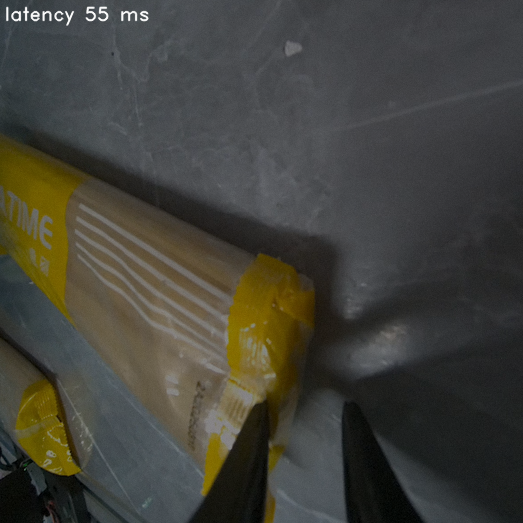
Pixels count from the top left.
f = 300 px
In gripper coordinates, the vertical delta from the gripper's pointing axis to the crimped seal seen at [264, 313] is 3.4 centimeters up.
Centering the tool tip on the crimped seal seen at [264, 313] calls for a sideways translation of 1.0 centimeters to the left.
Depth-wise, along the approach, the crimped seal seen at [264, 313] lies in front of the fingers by 0.6 centimeters.
